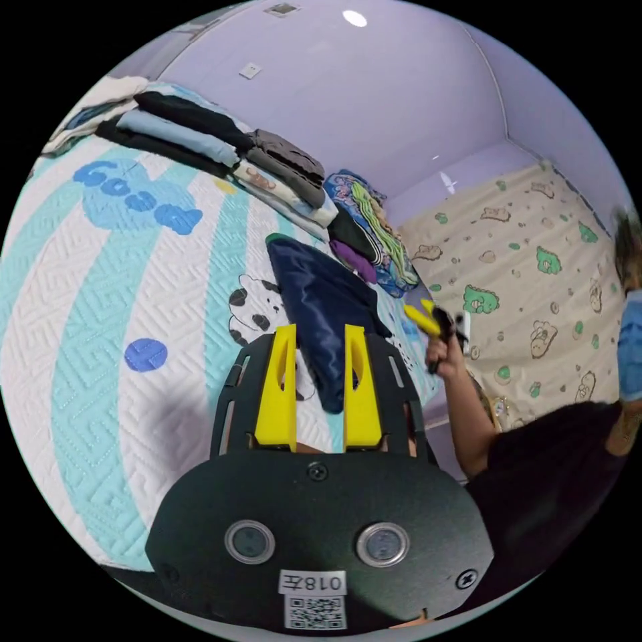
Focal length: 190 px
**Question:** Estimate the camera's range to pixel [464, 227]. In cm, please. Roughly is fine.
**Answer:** Around 117 cm

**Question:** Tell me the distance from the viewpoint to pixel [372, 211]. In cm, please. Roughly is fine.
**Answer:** Around 127 cm

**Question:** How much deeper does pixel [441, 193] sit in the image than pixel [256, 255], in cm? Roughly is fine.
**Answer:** Around 101 cm

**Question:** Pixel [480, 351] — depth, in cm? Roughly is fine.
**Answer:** Around 105 cm

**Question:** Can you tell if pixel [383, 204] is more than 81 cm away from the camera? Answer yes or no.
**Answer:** Yes

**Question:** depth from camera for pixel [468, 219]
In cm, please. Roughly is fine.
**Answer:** Around 115 cm

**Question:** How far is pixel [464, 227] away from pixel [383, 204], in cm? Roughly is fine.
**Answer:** Around 88 cm

